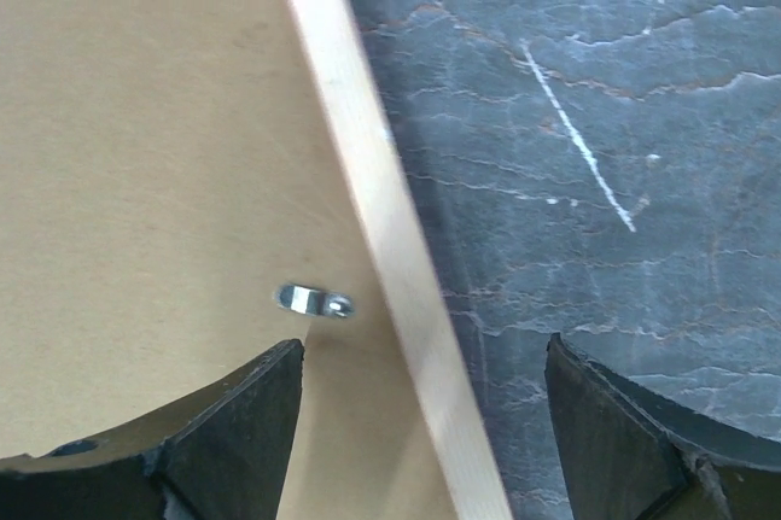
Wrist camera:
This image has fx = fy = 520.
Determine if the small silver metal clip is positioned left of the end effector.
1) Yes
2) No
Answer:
1) Yes
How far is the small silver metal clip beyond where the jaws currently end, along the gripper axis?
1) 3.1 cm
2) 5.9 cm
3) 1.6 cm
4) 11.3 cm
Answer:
3) 1.6 cm
